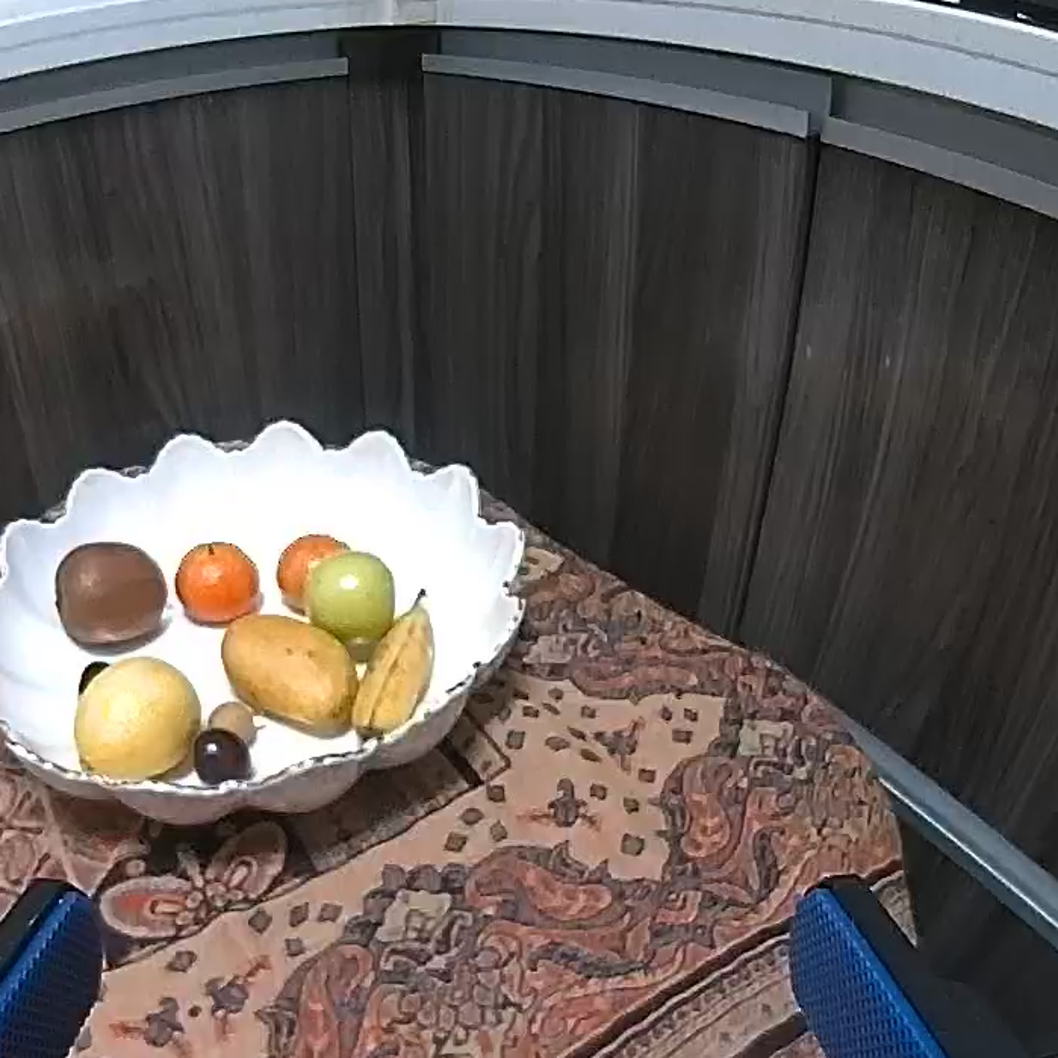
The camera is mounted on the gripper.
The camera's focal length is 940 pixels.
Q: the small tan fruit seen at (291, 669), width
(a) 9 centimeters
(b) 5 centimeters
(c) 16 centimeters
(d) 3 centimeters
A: (b) 5 centimeters
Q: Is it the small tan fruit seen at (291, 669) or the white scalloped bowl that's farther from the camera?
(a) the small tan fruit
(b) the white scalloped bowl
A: (b) the white scalloped bowl
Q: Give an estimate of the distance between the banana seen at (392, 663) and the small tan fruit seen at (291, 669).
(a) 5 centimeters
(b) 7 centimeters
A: (a) 5 centimeters
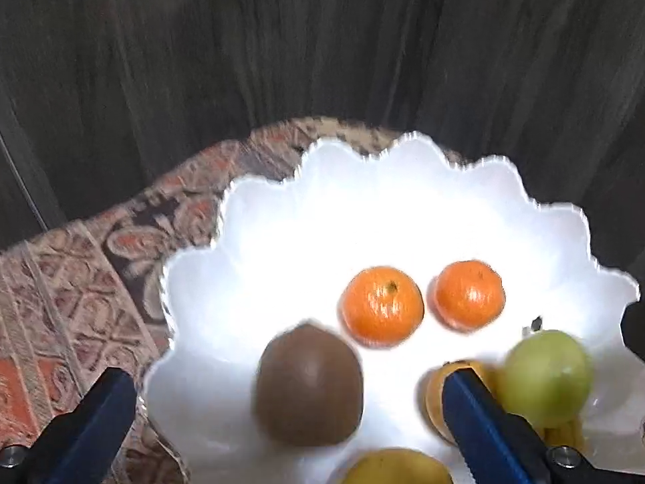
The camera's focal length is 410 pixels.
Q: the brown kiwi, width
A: 5 centimeters.
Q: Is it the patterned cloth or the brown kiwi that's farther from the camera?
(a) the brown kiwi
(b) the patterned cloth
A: (b) the patterned cloth
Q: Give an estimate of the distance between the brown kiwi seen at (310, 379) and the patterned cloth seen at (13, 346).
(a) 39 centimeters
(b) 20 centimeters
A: (b) 20 centimeters
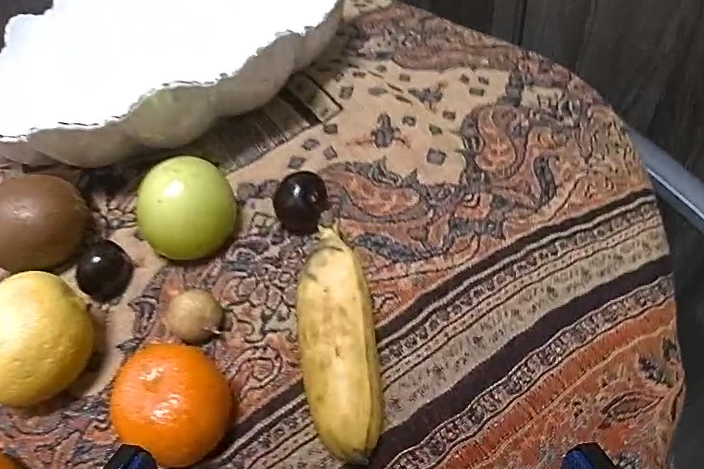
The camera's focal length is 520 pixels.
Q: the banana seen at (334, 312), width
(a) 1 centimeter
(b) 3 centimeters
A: (b) 3 centimeters
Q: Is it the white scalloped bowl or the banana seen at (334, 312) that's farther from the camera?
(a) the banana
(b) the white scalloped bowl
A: (b) the white scalloped bowl
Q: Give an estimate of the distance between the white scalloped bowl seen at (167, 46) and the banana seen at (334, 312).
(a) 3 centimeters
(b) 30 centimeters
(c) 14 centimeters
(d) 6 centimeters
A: (b) 30 centimeters
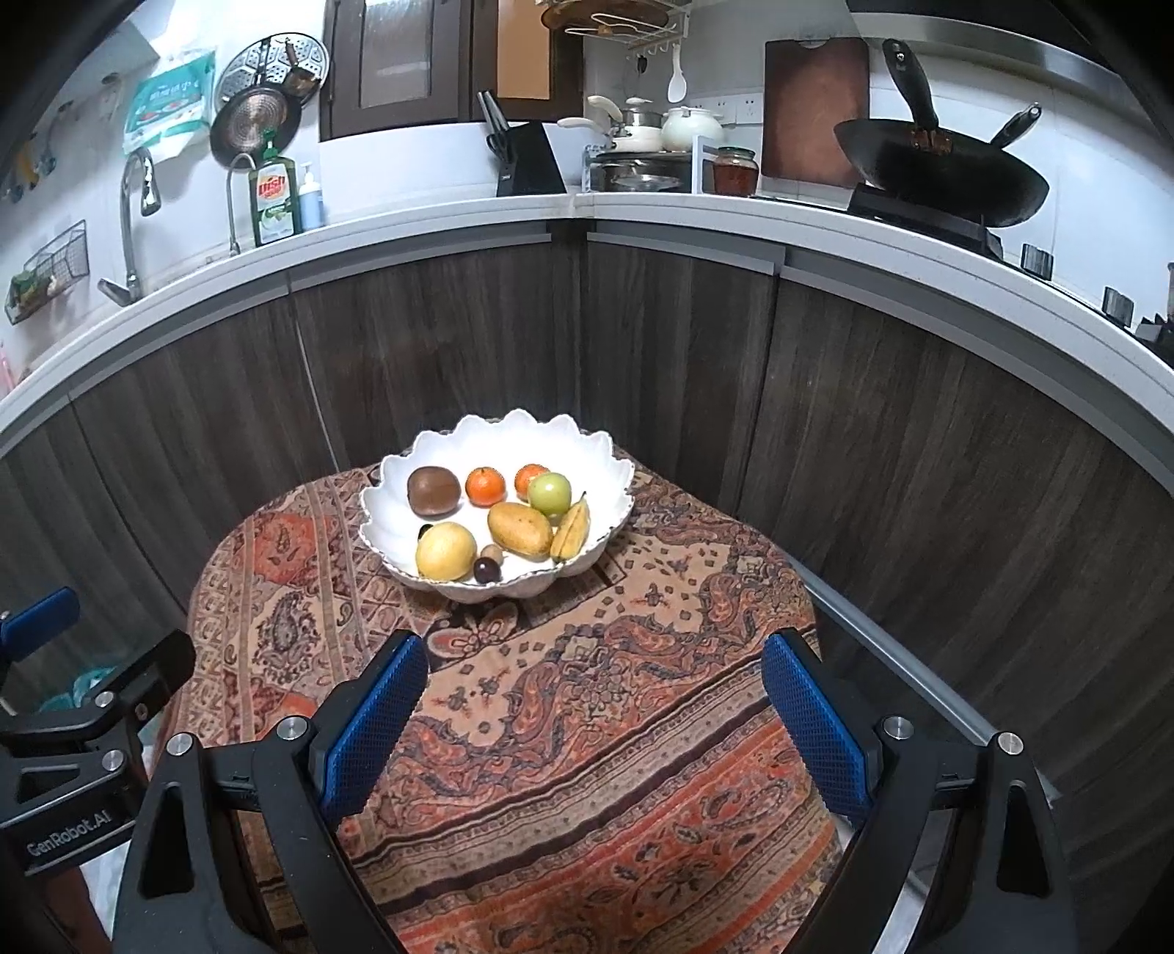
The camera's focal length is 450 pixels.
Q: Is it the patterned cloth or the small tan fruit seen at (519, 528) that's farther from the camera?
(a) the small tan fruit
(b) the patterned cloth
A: (a) the small tan fruit
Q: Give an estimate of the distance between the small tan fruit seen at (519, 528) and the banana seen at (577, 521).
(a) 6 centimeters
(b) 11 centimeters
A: (a) 6 centimeters
